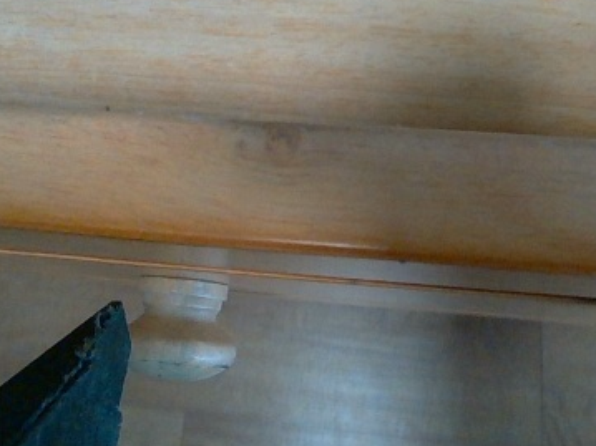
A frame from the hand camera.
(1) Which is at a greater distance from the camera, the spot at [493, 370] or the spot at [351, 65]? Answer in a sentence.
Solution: Between the spot at [493, 370] and the spot at [351, 65], the more distant from the lens is the spot at [493, 370].
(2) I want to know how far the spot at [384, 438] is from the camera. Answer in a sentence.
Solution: The distance between the lens and the spot at [384, 438] is 44.5 cm.
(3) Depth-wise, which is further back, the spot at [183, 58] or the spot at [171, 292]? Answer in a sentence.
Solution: In this photo, of the spot at [183, 58] and the spot at [171, 292], the more distant one is the spot at [183, 58].
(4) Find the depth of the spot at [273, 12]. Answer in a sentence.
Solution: The z-distance from the camera to the spot at [273, 12] is 17.0 cm.
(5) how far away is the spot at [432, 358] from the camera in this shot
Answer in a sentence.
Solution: Looking through the camera, the spot at [432, 358] is about 44.9 cm away.
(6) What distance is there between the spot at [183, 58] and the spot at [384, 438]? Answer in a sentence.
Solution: The distance from the spot at [183, 58] to the spot at [384, 438] is 34.2 cm.
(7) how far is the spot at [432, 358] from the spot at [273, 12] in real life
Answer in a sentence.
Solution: The actual distance between the spot at [273, 12] and the spot at [432, 358] is close to 33.0 cm.
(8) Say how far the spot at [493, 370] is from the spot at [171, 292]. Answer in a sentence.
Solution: The straight-line distance between the spot at [493, 370] and the spot at [171, 292] is 37.1 cm.
